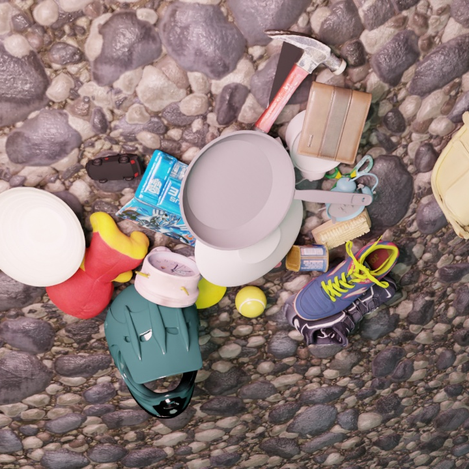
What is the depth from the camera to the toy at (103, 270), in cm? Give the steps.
Edges: (114, 219), (58, 309)
True size across the line of sight ≈ 19.2 cm
Apparent size = √((114 - 58)² + (309 - 219)²) = 106 px
Focal length ≈ 600 px
Distance = focal length · true size / apparent size = 600 · 19.2 / 106 = 108.7 cm
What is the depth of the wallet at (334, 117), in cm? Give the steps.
Edges: (342, 87), (326, 159)
True size across the line of sight ≈ 11.9 cm
Apparent size = √((342 - 326)² + (159 - 87)²) = 74 px
Distance = focal length · true size / apparent size = 600 · 11.9 / 74 = 96.5 cm
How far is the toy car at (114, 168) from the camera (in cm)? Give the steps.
Edges: (86, 170), (142, 165)
True size across the line of sight ≈ 9.4 cm
Apparent size = √((142 - 86)² + (170 - 165)²) = 56 px
Distance = focal length · true size / apparent size = 600 · 9.4 / 56 = 100.7 cm
